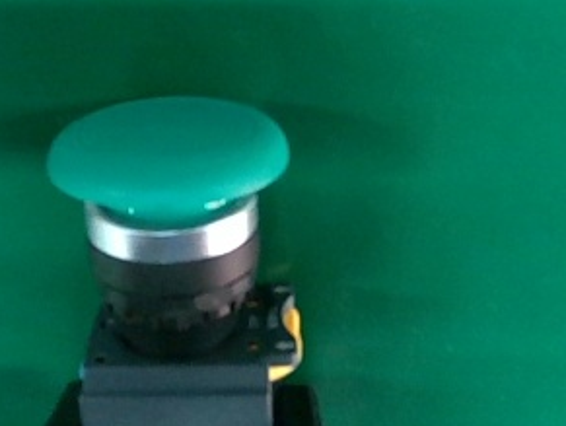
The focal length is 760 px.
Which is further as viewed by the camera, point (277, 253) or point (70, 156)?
point (277, 253)

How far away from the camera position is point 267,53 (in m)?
0.13

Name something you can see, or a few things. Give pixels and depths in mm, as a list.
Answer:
- green button (168, 158): 121 mm

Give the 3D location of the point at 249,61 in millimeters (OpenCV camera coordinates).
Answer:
(-6, -27, 132)

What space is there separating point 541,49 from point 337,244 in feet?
0.17

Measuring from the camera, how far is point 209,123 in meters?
0.13

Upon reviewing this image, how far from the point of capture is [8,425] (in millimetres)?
156

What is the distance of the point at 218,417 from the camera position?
13.1 centimetres

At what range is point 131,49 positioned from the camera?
0.427 ft

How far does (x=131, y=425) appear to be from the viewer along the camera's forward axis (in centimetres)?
13.0

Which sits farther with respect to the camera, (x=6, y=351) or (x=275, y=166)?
(x=6, y=351)

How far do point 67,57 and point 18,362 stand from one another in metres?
0.06

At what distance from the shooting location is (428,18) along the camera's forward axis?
0.13 m

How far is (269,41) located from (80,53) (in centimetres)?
3.3

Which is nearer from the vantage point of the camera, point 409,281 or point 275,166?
point 275,166

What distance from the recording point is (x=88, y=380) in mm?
129

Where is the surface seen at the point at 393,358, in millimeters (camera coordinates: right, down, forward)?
(22, 29, 154)

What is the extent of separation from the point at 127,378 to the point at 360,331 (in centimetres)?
4.8
